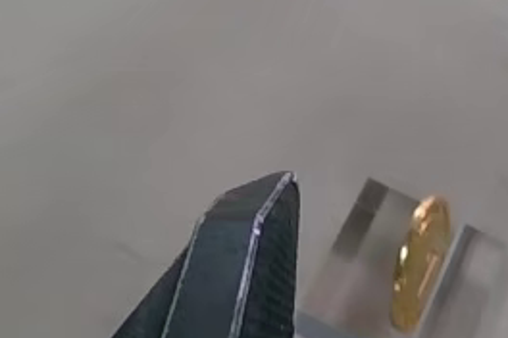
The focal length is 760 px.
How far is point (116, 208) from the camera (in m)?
0.147
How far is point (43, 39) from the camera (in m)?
0.165
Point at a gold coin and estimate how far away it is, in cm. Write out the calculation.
Location: (424, 250)
Endpoints: (394, 328), (442, 200)
Size in the image = √((442 - 394)² + (328 - 200)²) = 137 px
Actual size ≈ 2.8 cm
Distance = focal length × actual size / size in the image = 760 × 2.8 / 137 = 15.5 cm
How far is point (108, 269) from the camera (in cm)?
14.0
